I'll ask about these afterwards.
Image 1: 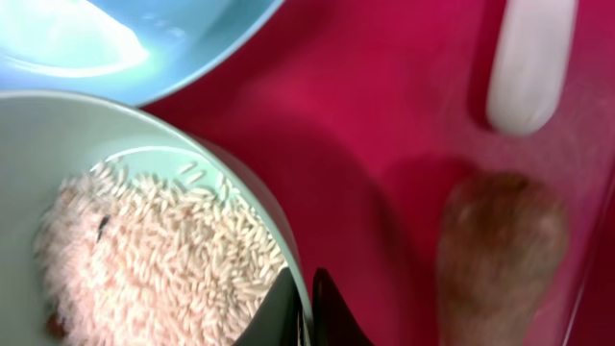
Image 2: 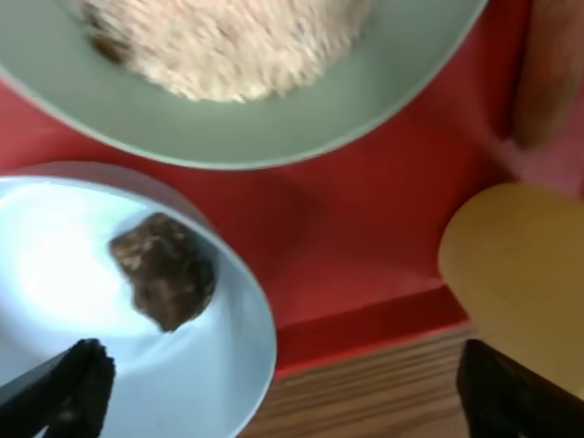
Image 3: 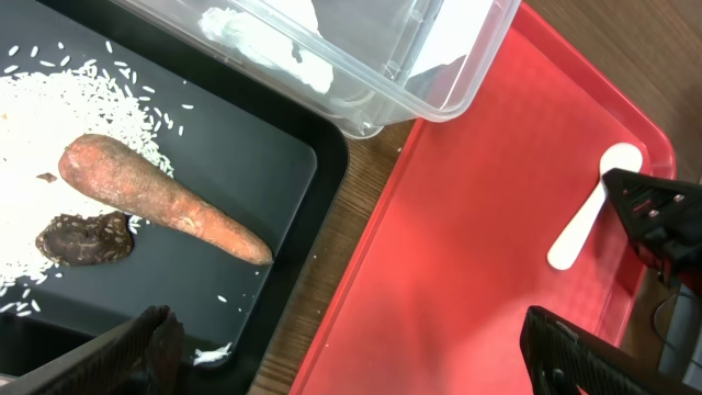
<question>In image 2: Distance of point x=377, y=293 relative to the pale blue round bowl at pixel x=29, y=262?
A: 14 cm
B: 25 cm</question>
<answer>A</answer>
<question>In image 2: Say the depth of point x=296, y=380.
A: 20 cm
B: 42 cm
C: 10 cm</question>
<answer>A</answer>
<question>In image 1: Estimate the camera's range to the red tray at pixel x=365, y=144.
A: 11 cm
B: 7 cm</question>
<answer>A</answer>
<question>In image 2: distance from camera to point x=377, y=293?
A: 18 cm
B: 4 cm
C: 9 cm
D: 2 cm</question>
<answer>A</answer>
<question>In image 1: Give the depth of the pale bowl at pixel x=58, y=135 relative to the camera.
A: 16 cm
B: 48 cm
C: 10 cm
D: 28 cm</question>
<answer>C</answer>
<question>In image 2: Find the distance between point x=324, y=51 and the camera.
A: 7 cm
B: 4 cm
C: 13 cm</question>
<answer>C</answer>
